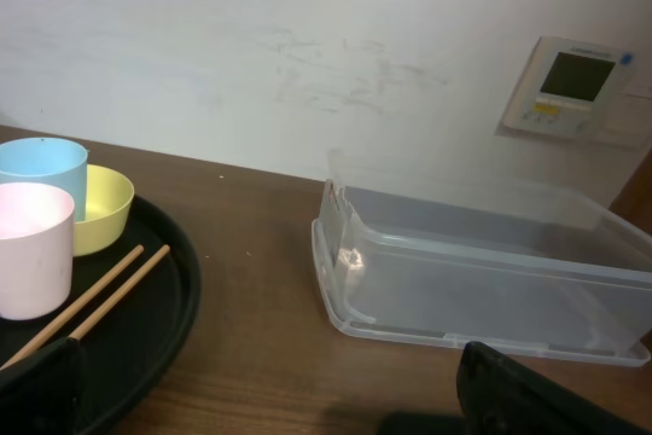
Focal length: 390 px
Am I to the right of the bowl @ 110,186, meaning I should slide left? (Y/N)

Y

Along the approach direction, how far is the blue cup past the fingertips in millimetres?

Measured along the approach axis, the fingertips are short of the blue cup by 275mm.

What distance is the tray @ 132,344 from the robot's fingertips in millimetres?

The tray sits 227mm from the gripper's fingertips.

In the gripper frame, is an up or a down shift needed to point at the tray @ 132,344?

For pointing at the tray @ 132,344, the required vertical shift in the end effector's frame is down.

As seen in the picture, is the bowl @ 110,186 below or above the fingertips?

The bowl @ 110,186 appears above the fingertips in the picture.

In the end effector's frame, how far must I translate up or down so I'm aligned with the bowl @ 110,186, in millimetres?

For the arm to point straight at the bowl @ 110,186, its up/down shift in the end effector's frame is 72mm down.

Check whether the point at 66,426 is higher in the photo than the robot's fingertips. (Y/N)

N.

